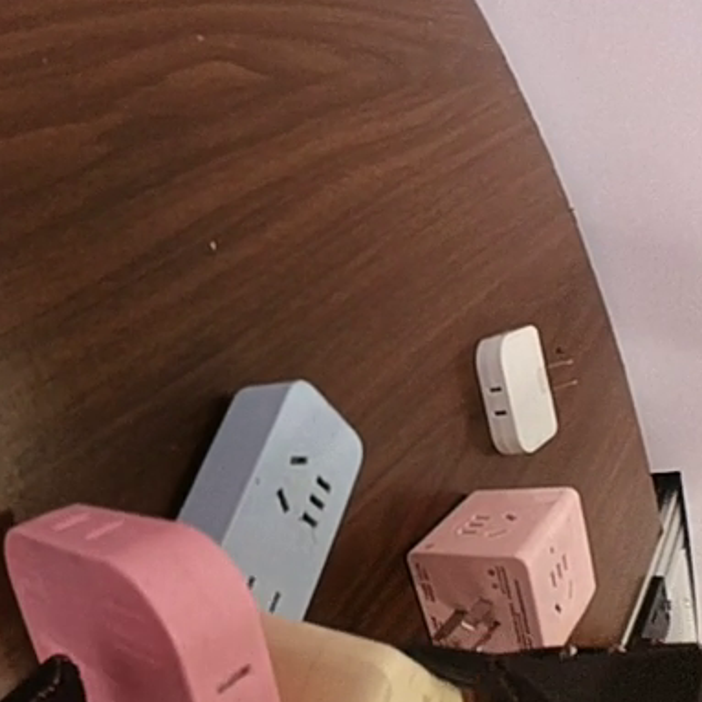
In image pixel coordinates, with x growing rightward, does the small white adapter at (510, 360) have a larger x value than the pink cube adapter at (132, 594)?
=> yes
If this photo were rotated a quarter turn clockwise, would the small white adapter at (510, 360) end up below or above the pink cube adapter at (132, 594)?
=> below
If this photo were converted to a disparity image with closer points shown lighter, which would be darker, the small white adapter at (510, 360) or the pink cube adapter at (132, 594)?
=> the small white adapter
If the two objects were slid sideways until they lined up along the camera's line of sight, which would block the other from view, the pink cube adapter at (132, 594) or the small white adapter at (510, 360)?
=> the pink cube adapter
